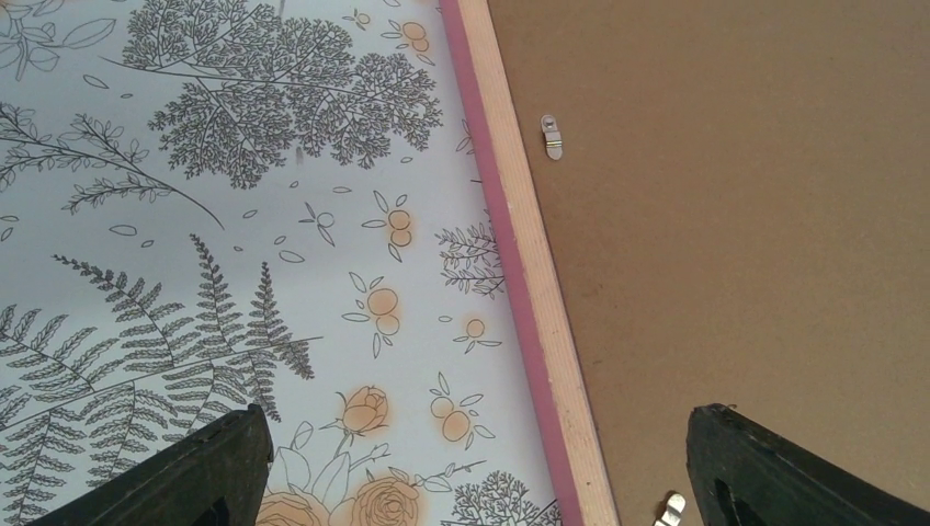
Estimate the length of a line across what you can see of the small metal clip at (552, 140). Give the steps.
Actual span ≈ 2.3 cm
Edges: (547, 115), (557, 159)
Apparent span = √((557 - 547)² + (159 - 115)²) = 45 px
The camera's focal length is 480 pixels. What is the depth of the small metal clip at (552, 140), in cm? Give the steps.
Distance = focal length × actual span / apparent span = 480 × 2.3 / 45 = 24.5 cm
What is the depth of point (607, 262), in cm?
23.4
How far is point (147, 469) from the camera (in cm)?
6.7
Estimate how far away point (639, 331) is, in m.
0.231
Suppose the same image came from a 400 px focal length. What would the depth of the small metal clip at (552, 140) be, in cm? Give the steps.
Distance = focal length × actual span / apparent span = 400 × 2.3 / 45 = 20.4 cm
